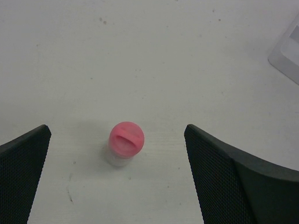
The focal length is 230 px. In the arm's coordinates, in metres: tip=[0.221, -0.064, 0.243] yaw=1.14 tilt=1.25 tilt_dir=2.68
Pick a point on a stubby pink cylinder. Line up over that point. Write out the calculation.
Stubby pink cylinder: at (126, 142)
Going straight down, the gripper lands at: (104, 176)
Gap right in the image ≈ 0.020 m
Gap up in the image ≈ 0.026 m
Image right, in the arm's axes = (cos(yaw), sin(yaw)) = (cos(1.14), sin(1.14)) = (0.418, 0.909)
Image up, in the arm's axes = (-sin(yaw), cos(yaw)) = (-0.909, 0.418)
Move = gap right * image right + gap up * image up = 0.020 * (0.418, 0.909) + 0.026 * (-0.909, 0.418) = (-0.015, 0.029) m
Goal = tip + move = (0.221, -0.064) + (-0.015, 0.029) = (0.206, -0.035) m
Length of the move = sqrt((-0.015)^2 + 0.029^2) = 0.033 m
Lined up to begin with (within 0.02 m)? 0.033 >= 0.02, so no
